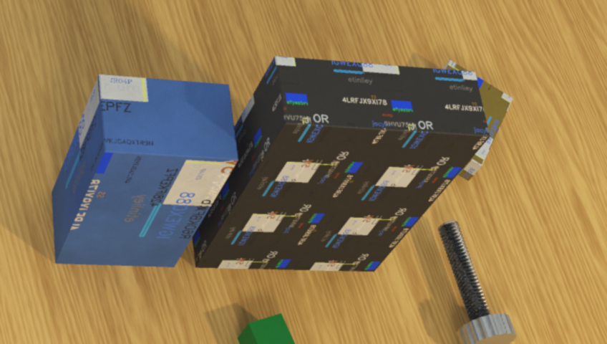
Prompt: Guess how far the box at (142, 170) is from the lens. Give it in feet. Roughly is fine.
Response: 3 feet

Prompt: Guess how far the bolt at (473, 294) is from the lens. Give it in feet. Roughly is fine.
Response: 4 feet

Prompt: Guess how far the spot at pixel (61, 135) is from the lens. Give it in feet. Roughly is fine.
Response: 4 feet

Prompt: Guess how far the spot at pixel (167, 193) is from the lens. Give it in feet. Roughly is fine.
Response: 4 feet

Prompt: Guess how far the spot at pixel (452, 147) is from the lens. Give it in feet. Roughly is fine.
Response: 4 feet

